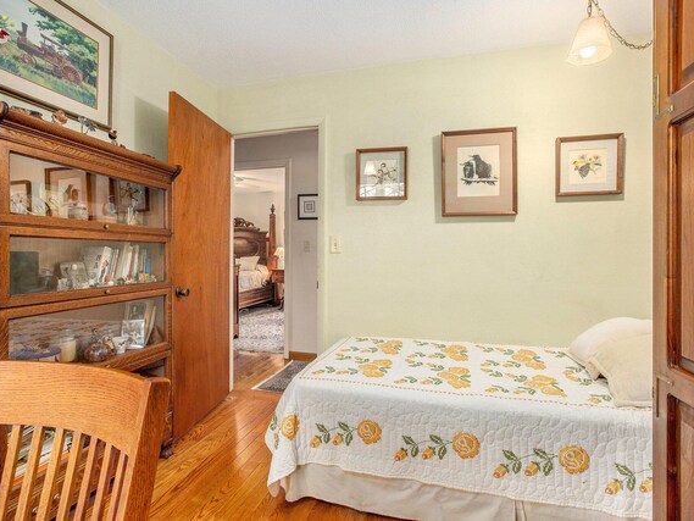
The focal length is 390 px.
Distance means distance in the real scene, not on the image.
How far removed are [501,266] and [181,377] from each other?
2102 mm

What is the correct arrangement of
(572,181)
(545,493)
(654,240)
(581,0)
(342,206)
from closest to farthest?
(654,240), (545,493), (581,0), (572,181), (342,206)

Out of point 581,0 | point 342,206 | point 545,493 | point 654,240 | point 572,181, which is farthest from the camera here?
point 342,206

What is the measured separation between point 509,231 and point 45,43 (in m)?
2.66

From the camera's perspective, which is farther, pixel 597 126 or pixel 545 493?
pixel 597 126

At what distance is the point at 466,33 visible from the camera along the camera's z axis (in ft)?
7.52

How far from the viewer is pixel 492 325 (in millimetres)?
2517

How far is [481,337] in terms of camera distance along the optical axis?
8.31 feet

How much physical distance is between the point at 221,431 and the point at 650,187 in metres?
2.97

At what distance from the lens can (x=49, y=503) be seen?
1.98ft

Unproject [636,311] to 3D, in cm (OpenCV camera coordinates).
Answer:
(173, 31, 231)

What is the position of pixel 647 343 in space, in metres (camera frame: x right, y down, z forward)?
(1.26, 0.35, 1.63)

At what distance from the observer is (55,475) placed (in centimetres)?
62

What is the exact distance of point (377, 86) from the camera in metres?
2.70

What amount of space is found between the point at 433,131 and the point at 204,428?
95.7 inches

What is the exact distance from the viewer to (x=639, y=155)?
228 cm

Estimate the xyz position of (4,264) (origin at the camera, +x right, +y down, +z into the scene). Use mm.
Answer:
(-1128, 12, 1259)

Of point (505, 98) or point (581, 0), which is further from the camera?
point (505, 98)

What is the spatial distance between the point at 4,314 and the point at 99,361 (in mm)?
531

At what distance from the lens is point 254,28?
225 cm

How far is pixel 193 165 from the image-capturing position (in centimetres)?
239

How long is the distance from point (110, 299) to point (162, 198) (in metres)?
0.65

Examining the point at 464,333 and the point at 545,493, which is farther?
the point at 464,333
